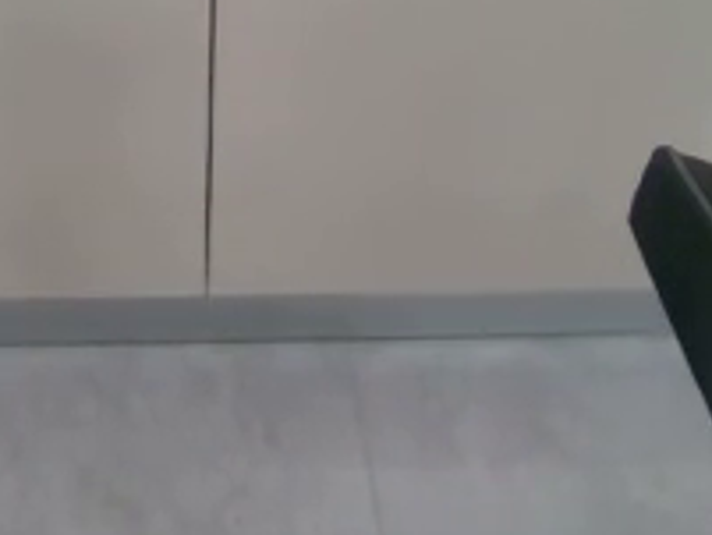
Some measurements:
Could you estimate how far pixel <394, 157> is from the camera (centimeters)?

Its depth is about 81.0 centimeters.

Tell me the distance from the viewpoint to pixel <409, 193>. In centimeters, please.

Around 83.5 centimeters.

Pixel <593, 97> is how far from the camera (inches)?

Approximately 31.2 inches.

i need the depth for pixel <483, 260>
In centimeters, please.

Roughly 89.9 centimeters.

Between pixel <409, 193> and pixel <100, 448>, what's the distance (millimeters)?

Close to 325 millimeters.

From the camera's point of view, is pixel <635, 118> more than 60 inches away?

no

